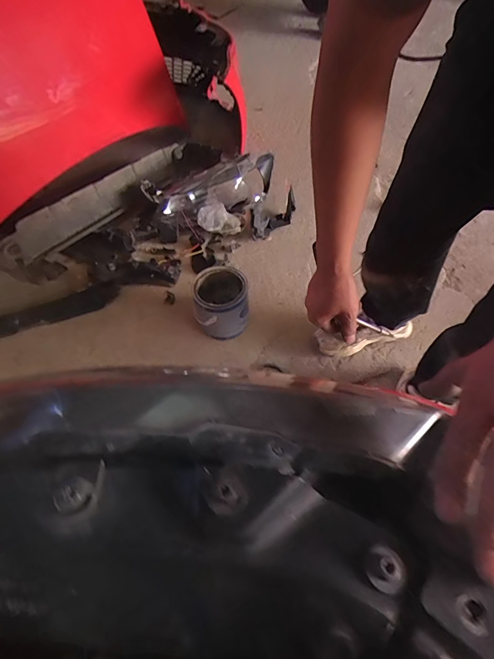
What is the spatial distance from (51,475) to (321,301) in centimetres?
40.5

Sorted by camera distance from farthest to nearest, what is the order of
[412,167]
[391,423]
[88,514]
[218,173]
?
[218,173] > [412,167] > [391,423] > [88,514]

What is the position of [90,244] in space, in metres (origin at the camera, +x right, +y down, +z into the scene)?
(-0.544, -0.297, 1.280)

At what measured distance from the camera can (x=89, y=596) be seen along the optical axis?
0.16m

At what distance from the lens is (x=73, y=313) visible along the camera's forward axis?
1.17 m

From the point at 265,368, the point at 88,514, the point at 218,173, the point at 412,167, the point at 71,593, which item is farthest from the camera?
the point at 218,173

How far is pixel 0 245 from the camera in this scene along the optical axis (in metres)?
1.11

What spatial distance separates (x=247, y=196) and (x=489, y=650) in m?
1.45

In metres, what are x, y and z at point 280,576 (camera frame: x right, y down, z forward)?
(0.016, 0.119, 0.178)

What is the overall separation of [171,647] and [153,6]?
203.7 cm

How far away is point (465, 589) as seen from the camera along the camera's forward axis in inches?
7.02

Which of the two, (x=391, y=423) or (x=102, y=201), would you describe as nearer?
(x=391, y=423)

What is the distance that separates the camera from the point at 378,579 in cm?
18.1

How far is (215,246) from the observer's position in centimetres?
131.3

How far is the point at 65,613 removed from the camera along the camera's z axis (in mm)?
154

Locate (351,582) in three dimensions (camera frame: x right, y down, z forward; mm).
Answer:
(51, 123, 179)

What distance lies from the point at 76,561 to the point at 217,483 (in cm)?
7.1

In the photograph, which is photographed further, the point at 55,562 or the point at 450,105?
the point at 450,105

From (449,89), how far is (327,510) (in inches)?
21.98

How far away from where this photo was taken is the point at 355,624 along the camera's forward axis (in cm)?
16.4

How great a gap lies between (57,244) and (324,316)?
1.09 meters

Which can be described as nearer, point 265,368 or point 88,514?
point 88,514

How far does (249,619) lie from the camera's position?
0.536 ft
